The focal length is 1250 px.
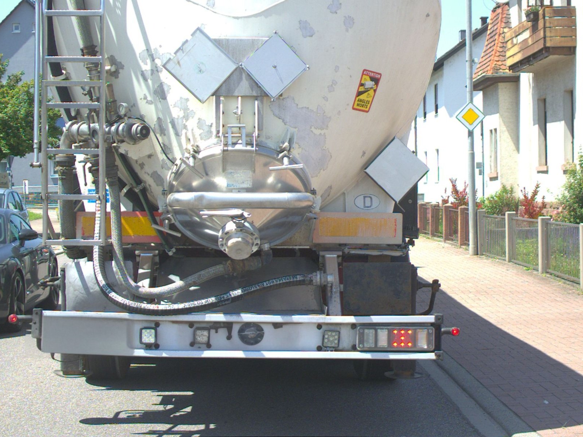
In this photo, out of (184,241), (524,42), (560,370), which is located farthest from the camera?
(524,42)

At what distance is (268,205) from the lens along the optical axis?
21.9 ft

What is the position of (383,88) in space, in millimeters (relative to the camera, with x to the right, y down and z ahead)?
(536, -756, 7301)

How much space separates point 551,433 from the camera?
307 inches

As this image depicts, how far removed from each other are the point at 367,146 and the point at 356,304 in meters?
0.94

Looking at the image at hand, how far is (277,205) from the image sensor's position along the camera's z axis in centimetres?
668

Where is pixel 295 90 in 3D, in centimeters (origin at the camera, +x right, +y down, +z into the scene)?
(2, -71, 697)

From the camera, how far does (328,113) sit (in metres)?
7.09

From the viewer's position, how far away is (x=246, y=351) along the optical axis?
23.3 ft

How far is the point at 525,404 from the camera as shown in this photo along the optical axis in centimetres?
871

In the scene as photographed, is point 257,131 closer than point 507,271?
Yes

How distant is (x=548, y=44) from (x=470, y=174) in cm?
2108

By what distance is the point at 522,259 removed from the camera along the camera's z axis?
21.3 metres

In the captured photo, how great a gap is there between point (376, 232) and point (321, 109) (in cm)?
94

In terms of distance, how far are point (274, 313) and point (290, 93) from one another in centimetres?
133

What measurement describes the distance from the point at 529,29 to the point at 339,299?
969 inches

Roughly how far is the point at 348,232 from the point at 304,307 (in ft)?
1.74

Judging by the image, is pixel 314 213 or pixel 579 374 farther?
pixel 579 374

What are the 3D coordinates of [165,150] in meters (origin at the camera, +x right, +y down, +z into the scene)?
(-0.72, -0.38, 7.16)

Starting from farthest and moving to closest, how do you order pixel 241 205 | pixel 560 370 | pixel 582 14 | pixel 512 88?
pixel 512 88 > pixel 582 14 > pixel 560 370 > pixel 241 205

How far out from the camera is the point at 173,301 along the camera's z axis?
7.19 m

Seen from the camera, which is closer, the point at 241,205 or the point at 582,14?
the point at 241,205

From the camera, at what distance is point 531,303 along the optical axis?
15.5 metres
